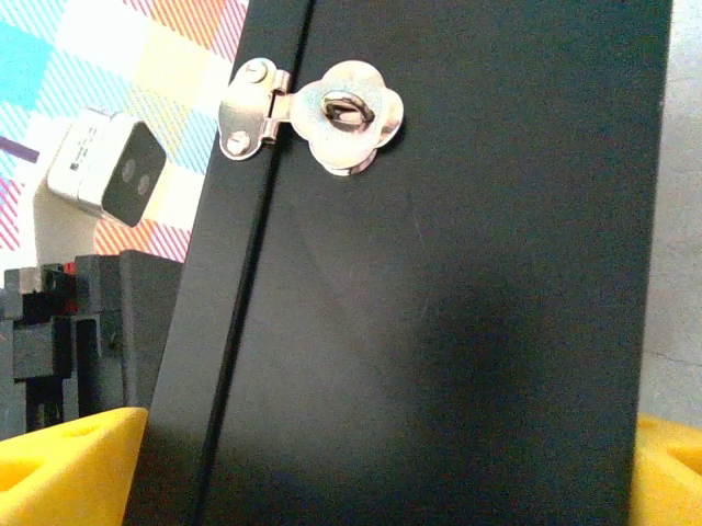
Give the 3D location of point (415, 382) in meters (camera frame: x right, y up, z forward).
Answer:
(0.013, -0.022, 0.080)

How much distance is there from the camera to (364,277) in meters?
0.086

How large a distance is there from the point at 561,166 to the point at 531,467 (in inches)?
2.11

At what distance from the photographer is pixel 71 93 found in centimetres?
54.6

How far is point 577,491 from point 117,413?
0.085 meters

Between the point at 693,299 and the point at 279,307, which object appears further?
the point at 693,299

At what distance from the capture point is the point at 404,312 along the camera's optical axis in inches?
3.26

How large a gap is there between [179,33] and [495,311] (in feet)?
2.209

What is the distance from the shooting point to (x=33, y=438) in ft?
0.248

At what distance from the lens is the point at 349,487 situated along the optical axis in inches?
3.12

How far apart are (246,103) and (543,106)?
61 millimetres

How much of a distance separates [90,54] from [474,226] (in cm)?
64.1

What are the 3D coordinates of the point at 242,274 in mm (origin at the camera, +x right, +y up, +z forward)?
(-22, -2, 91)

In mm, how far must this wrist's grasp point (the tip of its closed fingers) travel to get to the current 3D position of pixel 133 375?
83

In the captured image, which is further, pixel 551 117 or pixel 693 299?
pixel 693 299

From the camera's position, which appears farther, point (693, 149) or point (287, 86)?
point (693, 149)

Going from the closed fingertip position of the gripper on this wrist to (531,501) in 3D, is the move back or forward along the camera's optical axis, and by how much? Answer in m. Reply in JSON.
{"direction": "back", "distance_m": 0.022}

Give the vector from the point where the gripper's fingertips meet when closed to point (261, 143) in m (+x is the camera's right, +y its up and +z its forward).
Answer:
(-0.020, 0.061, 0.001)

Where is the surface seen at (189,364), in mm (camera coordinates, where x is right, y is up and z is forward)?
(-33, -21, 89)

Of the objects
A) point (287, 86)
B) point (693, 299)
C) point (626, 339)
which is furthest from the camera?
point (693, 299)

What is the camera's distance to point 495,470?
0.073 meters

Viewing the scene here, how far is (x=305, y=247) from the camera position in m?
0.090

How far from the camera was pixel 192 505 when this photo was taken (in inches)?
3.30

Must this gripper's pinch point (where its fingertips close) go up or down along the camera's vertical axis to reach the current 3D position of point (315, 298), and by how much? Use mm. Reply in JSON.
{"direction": "up", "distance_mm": 28}

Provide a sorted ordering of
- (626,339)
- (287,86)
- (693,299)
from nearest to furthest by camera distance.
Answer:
(626,339), (287,86), (693,299)

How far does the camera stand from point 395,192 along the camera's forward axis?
0.087 m
